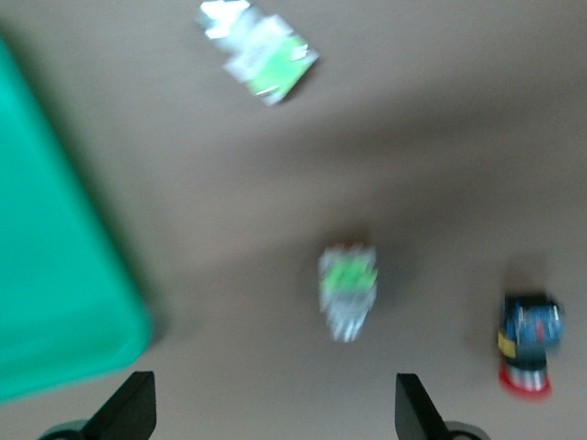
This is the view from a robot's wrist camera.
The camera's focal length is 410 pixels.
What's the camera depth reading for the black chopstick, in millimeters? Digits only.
Not in view
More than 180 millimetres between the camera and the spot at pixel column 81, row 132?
Yep
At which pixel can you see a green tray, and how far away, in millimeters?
column 25, row 235, 315 millimetres
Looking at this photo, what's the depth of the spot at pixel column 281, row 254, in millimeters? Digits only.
314
